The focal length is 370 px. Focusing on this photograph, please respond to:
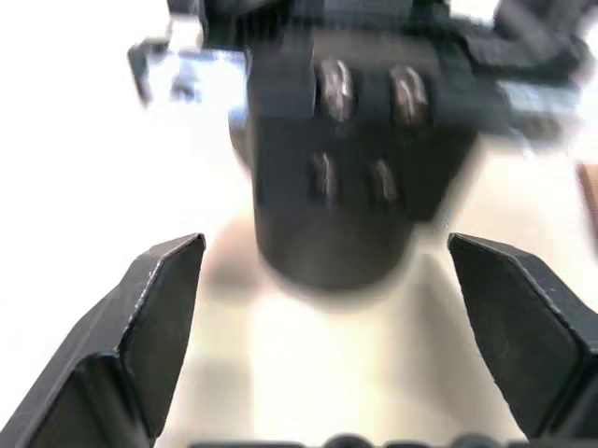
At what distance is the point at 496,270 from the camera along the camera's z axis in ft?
0.255

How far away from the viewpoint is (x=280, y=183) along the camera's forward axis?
7.0cm

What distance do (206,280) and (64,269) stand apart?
0.130 ft

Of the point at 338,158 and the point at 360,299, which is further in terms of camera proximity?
the point at 360,299

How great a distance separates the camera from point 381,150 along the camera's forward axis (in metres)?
0.062

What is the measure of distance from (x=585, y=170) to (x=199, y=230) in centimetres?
14.0

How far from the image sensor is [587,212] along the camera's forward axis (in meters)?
0.122

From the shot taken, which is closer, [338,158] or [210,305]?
[338,158]

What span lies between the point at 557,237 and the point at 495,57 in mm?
80

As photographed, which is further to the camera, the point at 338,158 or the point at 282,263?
the point at 282,263

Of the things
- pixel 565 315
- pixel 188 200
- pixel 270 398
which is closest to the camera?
pixel 565 315

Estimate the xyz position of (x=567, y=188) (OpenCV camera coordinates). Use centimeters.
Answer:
(9.8, -1.1, 12.9)

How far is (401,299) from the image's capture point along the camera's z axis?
10.1 centimetres

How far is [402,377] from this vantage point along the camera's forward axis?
8.6cm

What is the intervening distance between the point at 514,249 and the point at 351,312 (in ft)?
0.138

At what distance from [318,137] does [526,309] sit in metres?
0.051

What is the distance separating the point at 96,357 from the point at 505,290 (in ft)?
0.249

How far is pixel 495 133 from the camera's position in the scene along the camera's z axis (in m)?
0.061

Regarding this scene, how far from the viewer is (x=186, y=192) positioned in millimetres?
123

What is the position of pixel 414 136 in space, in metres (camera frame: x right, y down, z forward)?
(0.020, -0.014, 0.061)

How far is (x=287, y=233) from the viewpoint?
90 millimetres

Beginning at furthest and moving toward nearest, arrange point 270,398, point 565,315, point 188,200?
point 188,200 → point 270,398 → point 565,315

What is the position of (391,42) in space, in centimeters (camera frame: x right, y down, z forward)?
(1.7, -3.1, 6.5)
